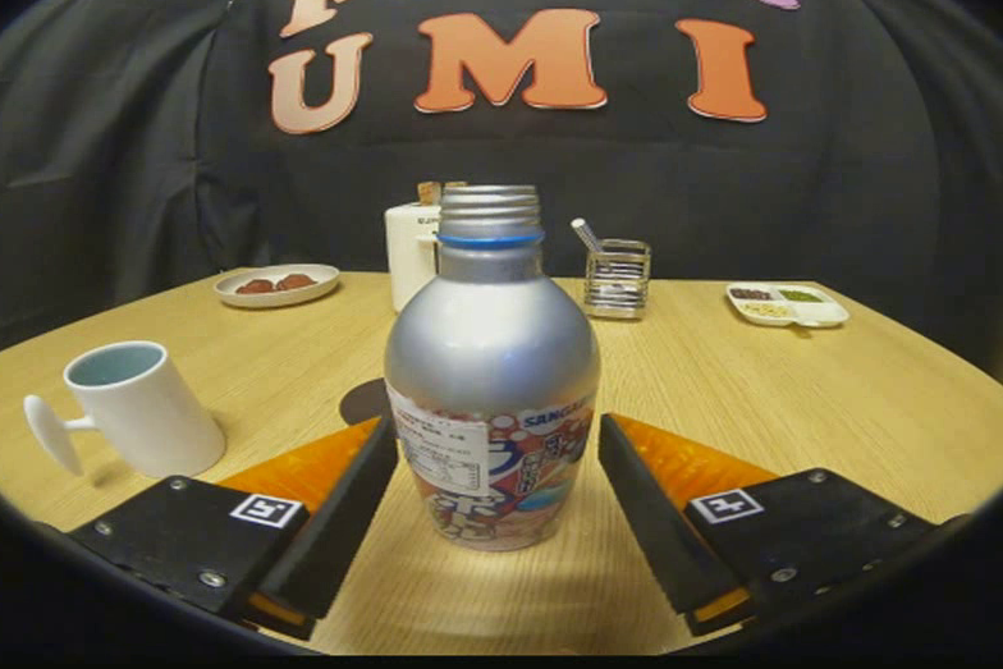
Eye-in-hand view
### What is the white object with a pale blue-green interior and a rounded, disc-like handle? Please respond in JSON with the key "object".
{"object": "mug"}

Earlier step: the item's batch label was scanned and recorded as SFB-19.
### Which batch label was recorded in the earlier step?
The recorded batch label was SFB-19.

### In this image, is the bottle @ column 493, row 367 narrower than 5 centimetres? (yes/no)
no

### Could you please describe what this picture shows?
The picture shows a wooden table holding several tableware items and food dishes, with gripper fingers in the foreground and large orange letters on a dark curtain behind.

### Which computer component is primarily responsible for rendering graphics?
The graphics processing unit (GPU)

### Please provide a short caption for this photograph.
A robotic gripper is positioned around a silver bottle on a wooden table.

